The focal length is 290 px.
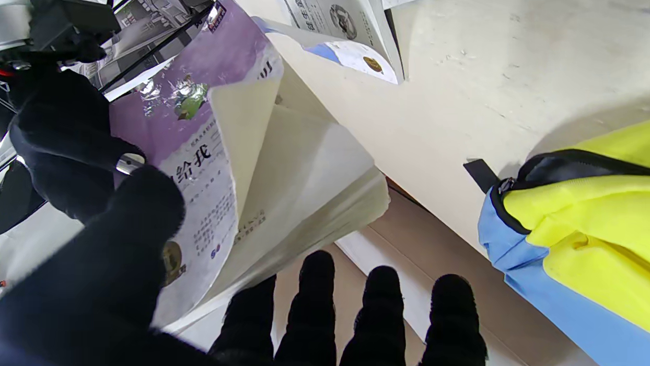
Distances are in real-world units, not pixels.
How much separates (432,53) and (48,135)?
31.1 cm

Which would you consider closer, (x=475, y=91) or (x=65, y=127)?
(x=65, y=127)

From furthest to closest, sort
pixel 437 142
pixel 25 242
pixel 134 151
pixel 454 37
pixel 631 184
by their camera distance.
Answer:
pixel 25 242
pixel 437 142
pixel 454 37
pixel 134 151
pixel 631 184

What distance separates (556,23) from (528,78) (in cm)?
4.4

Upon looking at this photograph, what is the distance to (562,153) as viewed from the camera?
0.641 feet

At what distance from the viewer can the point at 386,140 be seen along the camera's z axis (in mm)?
496

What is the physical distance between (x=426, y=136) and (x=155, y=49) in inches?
52.14

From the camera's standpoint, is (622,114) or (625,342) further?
(625,342)

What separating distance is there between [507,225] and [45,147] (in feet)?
1.187

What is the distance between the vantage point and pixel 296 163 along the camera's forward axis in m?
0.108

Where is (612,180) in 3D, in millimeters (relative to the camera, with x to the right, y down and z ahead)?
(152, -1, 156)

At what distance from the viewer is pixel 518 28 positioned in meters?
0.199

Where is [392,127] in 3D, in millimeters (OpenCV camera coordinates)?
(103, -85, 446)

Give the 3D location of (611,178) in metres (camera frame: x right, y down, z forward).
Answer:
(0.153, -0.002, 0.157)

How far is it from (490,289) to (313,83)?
1.693 ft

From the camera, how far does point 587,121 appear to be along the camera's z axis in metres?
0.199

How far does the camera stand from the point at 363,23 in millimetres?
294

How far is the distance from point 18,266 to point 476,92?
1.227 metres

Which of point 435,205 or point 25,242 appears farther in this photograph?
point 25,242

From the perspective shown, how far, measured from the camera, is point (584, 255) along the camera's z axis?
0.204 m

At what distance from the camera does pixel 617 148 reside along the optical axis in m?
0.161

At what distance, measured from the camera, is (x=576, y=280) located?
0.224 metres

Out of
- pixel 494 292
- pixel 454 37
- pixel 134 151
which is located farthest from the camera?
pixel 494 292
